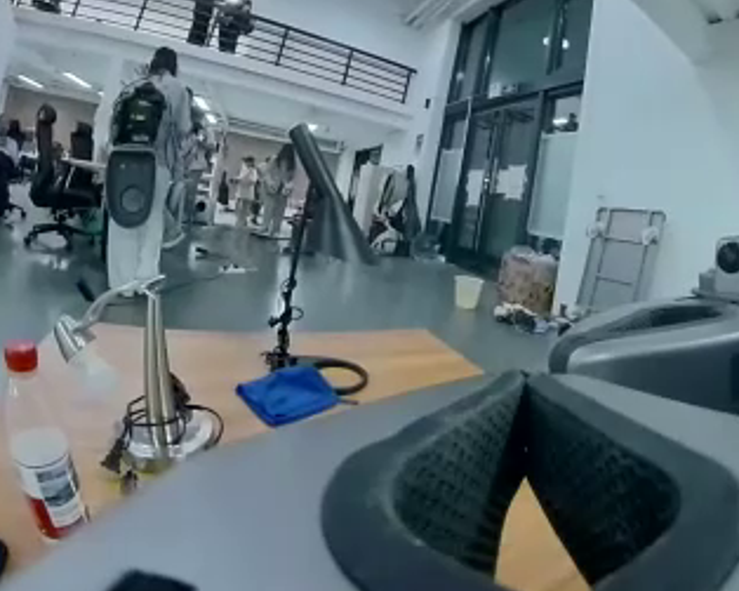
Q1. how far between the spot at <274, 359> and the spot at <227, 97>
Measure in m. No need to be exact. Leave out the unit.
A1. 5.90

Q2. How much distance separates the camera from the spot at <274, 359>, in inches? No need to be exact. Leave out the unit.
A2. 33

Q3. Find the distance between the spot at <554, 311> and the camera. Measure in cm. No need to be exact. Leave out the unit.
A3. 296

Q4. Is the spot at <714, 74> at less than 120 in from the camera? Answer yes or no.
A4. yes

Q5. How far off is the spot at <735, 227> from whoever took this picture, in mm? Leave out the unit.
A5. 1419

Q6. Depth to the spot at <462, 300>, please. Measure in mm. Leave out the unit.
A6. 3237

